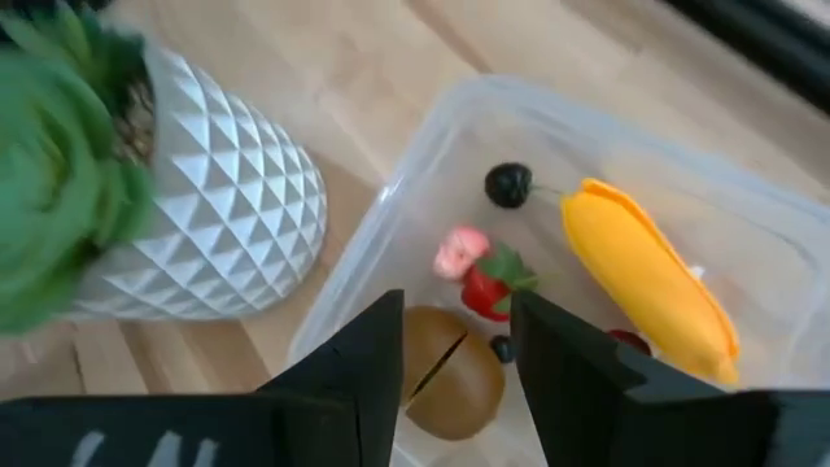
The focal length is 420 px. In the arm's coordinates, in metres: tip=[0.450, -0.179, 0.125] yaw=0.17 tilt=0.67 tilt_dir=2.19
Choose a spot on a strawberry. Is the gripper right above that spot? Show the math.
Strawberry: pixel (497, 276)
Going straight down, the gripper lands at: (518, 320)
Gap right in the picture ≈ -0.006 m
Gap up in the picture ≈ 0.019 m
Picture right, in the arm's axes = (cos(yaw), sin(yaw)) = (cos(0.17), sin(0.17)) = (0.986, 0.169)
Picture up, in the arm's axes = (-sin(yaw), cos(yaw)) = (-0.169, 0.986)
Move = gap right × picture right + gap up × picture up = -0.006 × (0.986, 0.169) + 0.019 × (-0.169, 0.986) = (-0.009, 0.018) m
New position = tip + move = (0.450, -0.179) + (-0.009, 0.018) = (0.441, -0.161) m
Length of the move = √((-0.009)² + 0.018²) = 0.02012 m
Lined up (within 0.02 m)? 0.02012 ≥ 0.02, so no
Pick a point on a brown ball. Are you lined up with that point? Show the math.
Brown ball: pixel (454, 374)
Going straight down, the gripper lands at: (518, 320)
Gap right in the picture ≈ -0.024 m
Gap up in the picture ≈ -0.024 m
Picture right, in the arm's axes = (cos(yaw), sin(yaw)) = (cos(0.17), sin(0.17)) = (0.986, 0.169)
Picture up, in the arm's axes = (-sin(yaw), cos(yaw)) = (-0.169, 0.986)
Move = gap right × picture right + gap up × picture up = -0.024 × (0.986, 0.169) + (-0.024) × (-0.169, 0.986) = (-0.020, -0.028) m
New position = tip + move = (0.450, -0.179) + (-0.020, -0.028) = (0.430, -0.207) m
Length of the move = √((-0.020)² + (-0.028)²) = 0.034 m
Lined up (within 0.02 m)? 0.034 ≥ 0.02, so no
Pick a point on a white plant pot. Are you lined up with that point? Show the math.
White plant pot: pixel (223, 257)
Going straight down, the gripper lands at: (518, 320)
Gap right in the picture ≈ -0.121 m
Gap up in the picture ≈ 0.026 m
Picture right, in the arm's axes = (cos(yaw), sin(yaw)) = (cos(0.17), sin(0.17)) = (0.986, 0.169)
Picture up, in the arm's axes = (-sin(yaw), cos(yaw)) = (-0.169, 0.986)
Move = gap right × picture right + gap up × picture up = -0.121 × (0.986, 0.169) + 0.026 × (-0.169, 0.986) = (-0.124, 0.005) m
New position = tip + move = (0.450, -0.179) + (-0.124, 0.005) = (0.326, -0.174) m
Length of the move = √((-0.124)² + 0.005²) = 0.124 m
Lined up (within 0.02 m)? 0.124 ≥ 0.02, so no
